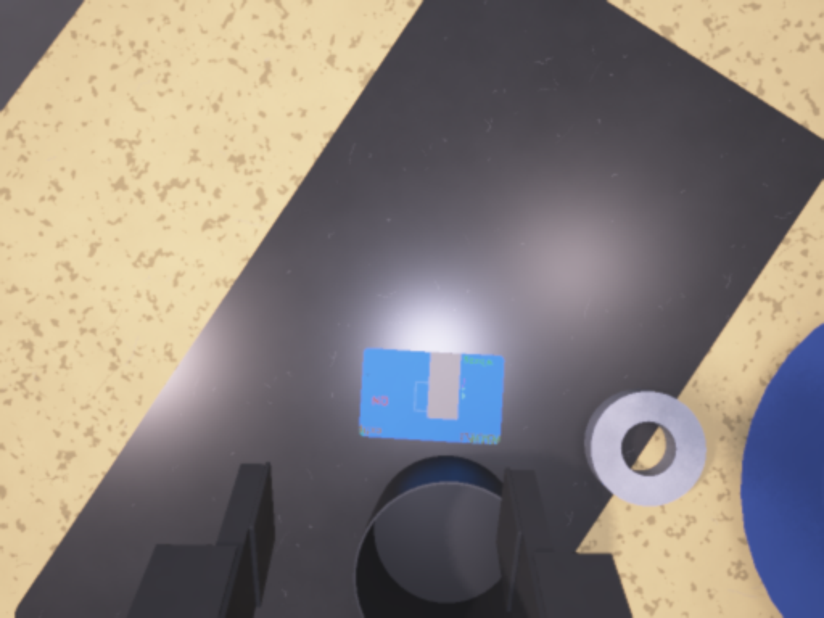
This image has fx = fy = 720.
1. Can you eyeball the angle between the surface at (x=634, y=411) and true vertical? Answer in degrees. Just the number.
90
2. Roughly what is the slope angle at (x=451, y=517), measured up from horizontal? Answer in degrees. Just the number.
0
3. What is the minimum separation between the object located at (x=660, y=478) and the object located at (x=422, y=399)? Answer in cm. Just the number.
5.1
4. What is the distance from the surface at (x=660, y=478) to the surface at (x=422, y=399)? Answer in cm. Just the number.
14.6
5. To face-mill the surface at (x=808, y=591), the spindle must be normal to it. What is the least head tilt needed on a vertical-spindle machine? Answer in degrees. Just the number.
10
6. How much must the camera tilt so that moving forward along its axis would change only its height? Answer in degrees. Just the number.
2
